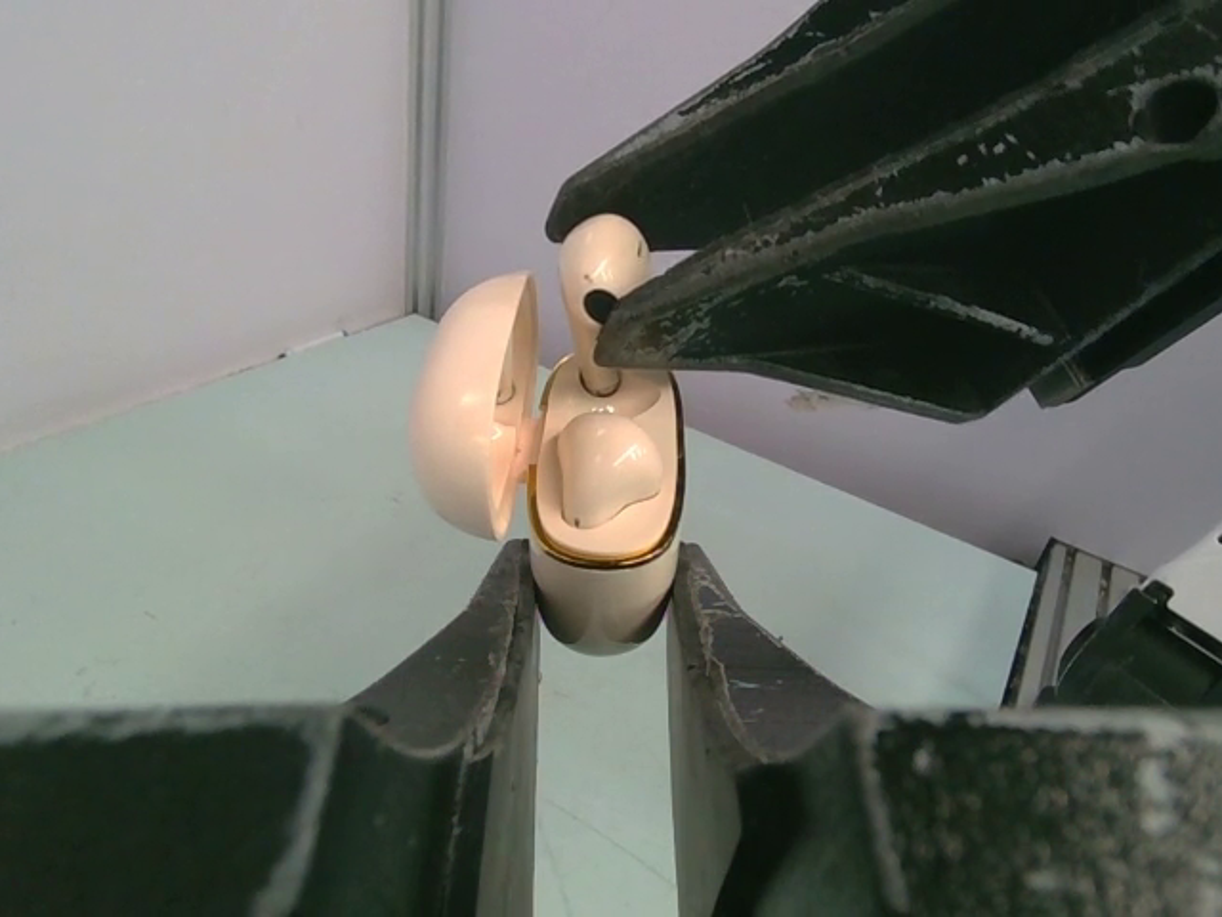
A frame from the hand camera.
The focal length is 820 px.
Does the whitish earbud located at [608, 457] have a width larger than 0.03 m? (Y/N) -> N
